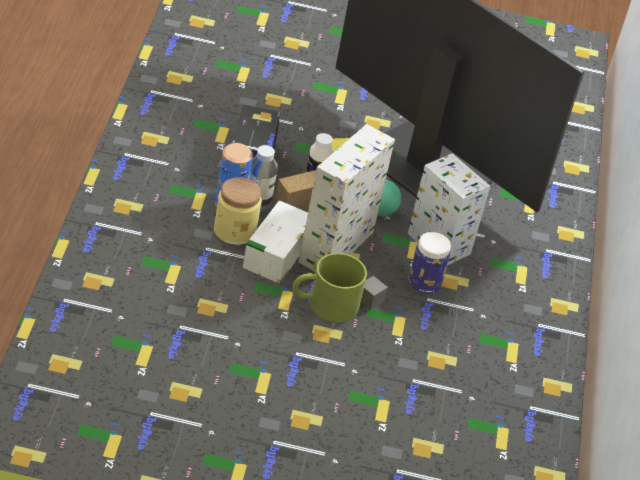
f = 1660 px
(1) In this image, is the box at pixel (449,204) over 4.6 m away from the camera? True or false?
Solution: false
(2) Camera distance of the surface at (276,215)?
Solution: 2.91 m
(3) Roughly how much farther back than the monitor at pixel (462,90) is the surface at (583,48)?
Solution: 0.53 m
